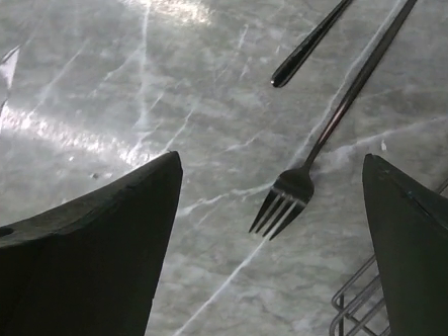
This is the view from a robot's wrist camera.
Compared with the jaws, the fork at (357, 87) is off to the right.
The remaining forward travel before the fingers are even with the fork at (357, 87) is 108 millimetres.
